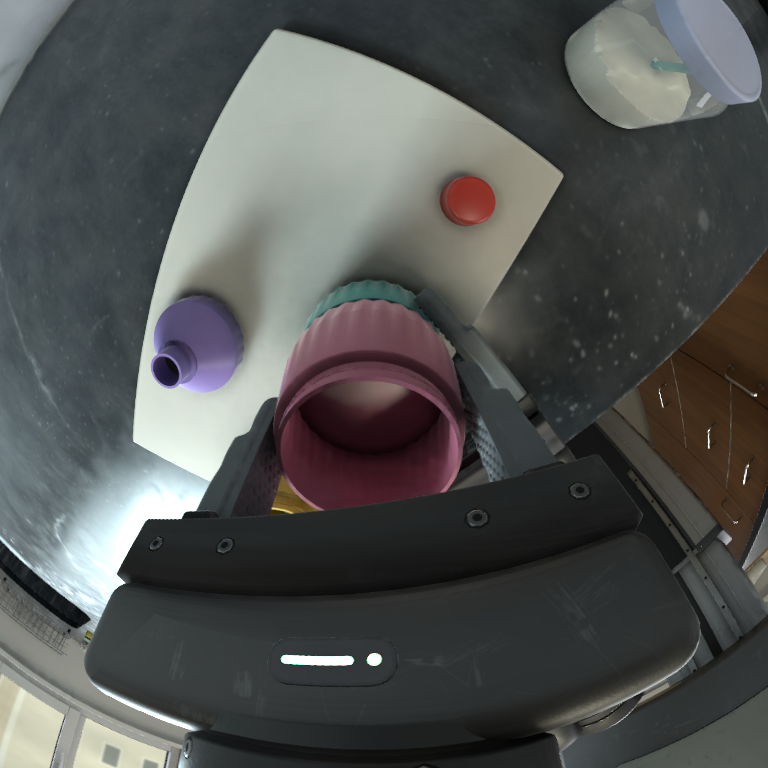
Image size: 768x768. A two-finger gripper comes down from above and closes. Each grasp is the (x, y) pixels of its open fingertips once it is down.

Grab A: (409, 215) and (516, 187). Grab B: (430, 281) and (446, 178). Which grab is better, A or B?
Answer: A

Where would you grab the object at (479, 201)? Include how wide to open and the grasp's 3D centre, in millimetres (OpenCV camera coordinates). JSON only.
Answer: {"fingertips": [[453, 161], [477, 241]], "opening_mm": 48, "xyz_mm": [45, -101, 165]}

